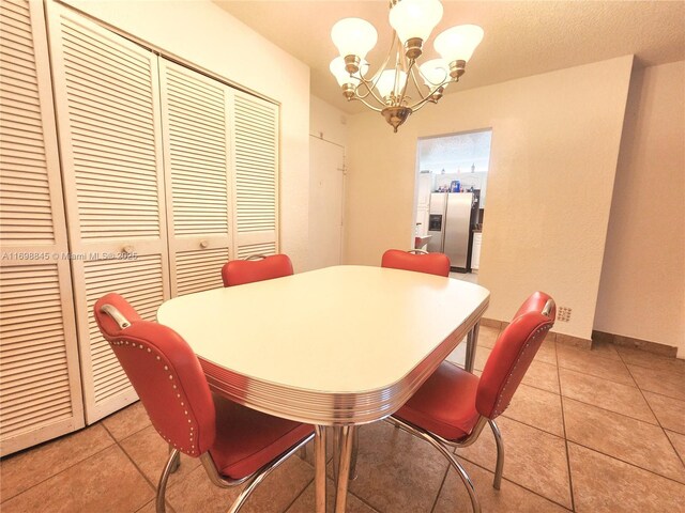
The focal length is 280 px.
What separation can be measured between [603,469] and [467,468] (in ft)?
2.05

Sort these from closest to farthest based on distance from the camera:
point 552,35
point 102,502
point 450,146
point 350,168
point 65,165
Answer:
point 102,502, point 65,165, point 552,35, point 350,168, point 450,146

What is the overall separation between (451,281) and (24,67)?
2.23 meters

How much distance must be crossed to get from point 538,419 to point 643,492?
459mm

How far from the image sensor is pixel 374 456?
53.2 inches

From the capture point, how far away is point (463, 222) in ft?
19.0

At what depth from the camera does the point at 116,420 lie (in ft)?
5.09

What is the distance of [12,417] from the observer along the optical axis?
127 cm

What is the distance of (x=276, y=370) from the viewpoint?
2.18 ft

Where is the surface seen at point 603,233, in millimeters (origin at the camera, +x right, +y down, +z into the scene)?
(2198, -194, 2373)

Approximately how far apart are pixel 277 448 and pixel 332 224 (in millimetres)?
2996

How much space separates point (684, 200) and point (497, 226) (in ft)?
4.32

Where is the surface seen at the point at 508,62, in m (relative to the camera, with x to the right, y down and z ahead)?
(1.37, -1.60, 2.32)

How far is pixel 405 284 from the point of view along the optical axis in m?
1.54

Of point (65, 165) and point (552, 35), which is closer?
point (65, 165)

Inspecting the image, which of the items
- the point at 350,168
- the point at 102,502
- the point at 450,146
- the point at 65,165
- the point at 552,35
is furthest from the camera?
the point at 450,146

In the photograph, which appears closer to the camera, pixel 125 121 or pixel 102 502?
pixel 102 502

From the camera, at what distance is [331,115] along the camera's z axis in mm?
3393

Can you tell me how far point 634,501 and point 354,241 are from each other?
3121 millimetres

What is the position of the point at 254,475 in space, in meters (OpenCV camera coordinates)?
(-0.24, 0.60, 0.77)

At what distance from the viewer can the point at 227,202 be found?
2.04 metres

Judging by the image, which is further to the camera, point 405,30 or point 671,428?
point 671,428

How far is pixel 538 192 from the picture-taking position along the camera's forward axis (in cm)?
259
